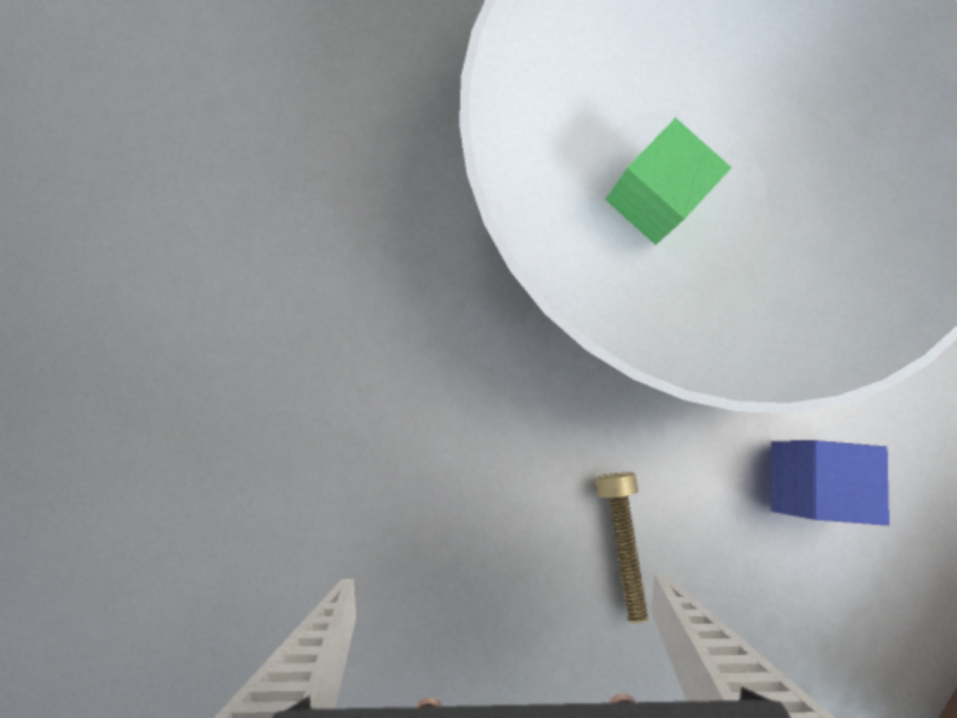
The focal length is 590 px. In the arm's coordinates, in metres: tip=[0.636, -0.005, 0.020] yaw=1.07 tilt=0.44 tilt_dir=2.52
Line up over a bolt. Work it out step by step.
Bolt: pixel (625, 539)
Going straight down, the gripper lands at: (485, 555)
Offset right in the picture ≈ 0.051 m
Offset up in the picture ≈ 0.006 m
Picture right, in the arm's axes = (cos(yaw), sin(yaw)) = (cos(1.07), sin(1.07)) = (0.480, 0.877)
Picture up, in the arm's axes = (-sin(yaw), cos(yaw)) = (-0.877, 0.480)
Move = offset right × picture right + offset up × picture up = 0.051 × (0.480, 0.877) + 0.006 × (-0.877, 0.480) = (0.019, 0.048) m
New position = tip + move = (0.636, -0.005) + (0.019, 0.048) = (0.655, 0.043) m
Distance to move = √(0.019² + 0.048²) = 0.052 m
Lined up already (within 0.02 m)? 0.052 ≥ 0.02, so no
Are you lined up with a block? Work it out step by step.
Block: pixel (830, 480)
Going straight down, the gripper lands at: (485, 555)
Offset right in the picture ≈ 0.121 m
Offset up in the picture ≈ 0.027 m
Picture right, in the arm's axes = (cos(yaw), sin(yaw)) = (cos(1.07), sin(1.07)) = (0.480, 0.877)
Picture up, in the arm's axes = (-sin(yaw), cos(yaw)) = (-0.877, 0.480)
Move = offset right × picture right + offset up × picture up = 0.121 × (0.480, 0.877) + 0.027 × (-0.877, 0.480) = (0.034, 0.119) m
New position = tip + move = (0.636, -0.005) + (0.034, 0.119) = (0.670, 0.114) m
Distance to move = √(0.034² + 0.119²) = 0.124 m
Lined up (within 0.02 m)? 0.124 ≥ 0.02, so no
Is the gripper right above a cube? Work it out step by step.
Cube: pixel (667, 181)
Going straight down, the gripper lands at: (485, 555)
Offset right in the picture ≈ 0.066 m
Offset up in the picture ≈ 0.135 m
Picture right, in the arm's axes = (cos(yaw), sin(yaw)) = (cos(1.07), sin(1.07)) = (0.480, 0.877)
Picture up, in the arm's axes = (-sin(yaw), cos(yaw)) = (-0.877, 0.480)
Move = offset right × picture right + offset up × picture up = 0.066 × (0.480, 0.877) + 0.135 × (-0.877, 0.480) = (-0.087, 0.123) m
New position = tip + move = (0.636, -0.005) + (-0.087, 0.123) = (0.549, 0.118) m
Distance to move = √((-0.087)² + 0.123²) = 0.151 m
Lined up (within 0.02 m)? 0.151 ≥ 0.02, so no
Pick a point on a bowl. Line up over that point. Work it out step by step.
Bowl: pixel (796, 210)
Going straight down, the gripper lands at: (485, 555)
Offset right in the picture ≈ 0.132 m
Offset up in the picture ≈ 0.137 m
Picture right, in the arm's axes = (cos(yaw), sin(yaw)) = (cos(1.07), sin(1.07)) = (0.480, 0.877)
Picture up, in the arm's axes = (-sin(yaw), cos(yaw)) = (-0.877, 0.480)
Move = offset right × picture right + offset up × picture up = 0.132 × (0.480, 0.877) + 0.137 × (-0.877, 0.480) = (-0.057, 0.182) m
New position = tip + move = (0.636, -0.005) + (-0.057, 0.182) = (0.579, 0.177) m
Distance to move = √((-0.057)² + 0.182²) = 0.191 m
Lined up already (within 0.02 m)? 0.191 ≥ 0.02, so no
